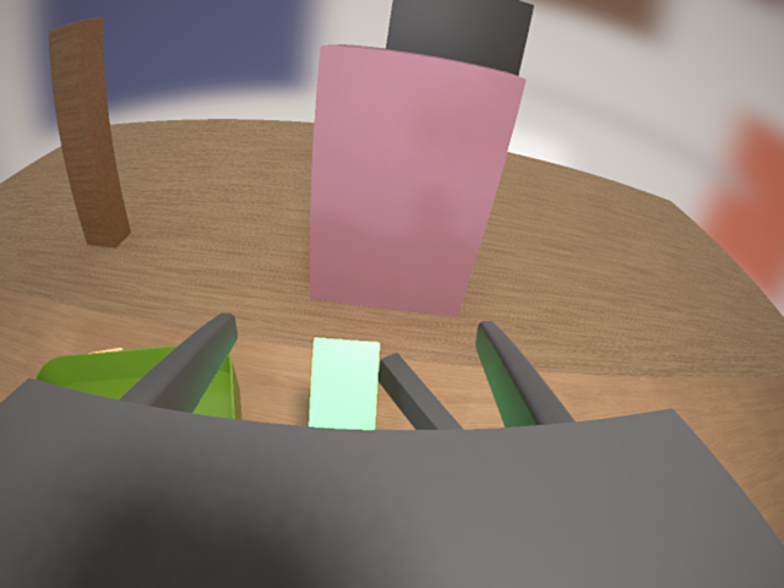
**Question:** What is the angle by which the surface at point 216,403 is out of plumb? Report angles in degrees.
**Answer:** 90

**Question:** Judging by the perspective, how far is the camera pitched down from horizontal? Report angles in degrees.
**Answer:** 39

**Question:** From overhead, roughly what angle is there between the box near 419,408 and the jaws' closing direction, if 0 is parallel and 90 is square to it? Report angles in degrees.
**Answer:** 56

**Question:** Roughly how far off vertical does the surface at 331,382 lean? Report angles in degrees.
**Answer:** 50

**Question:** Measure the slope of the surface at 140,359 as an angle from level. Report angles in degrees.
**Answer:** 90

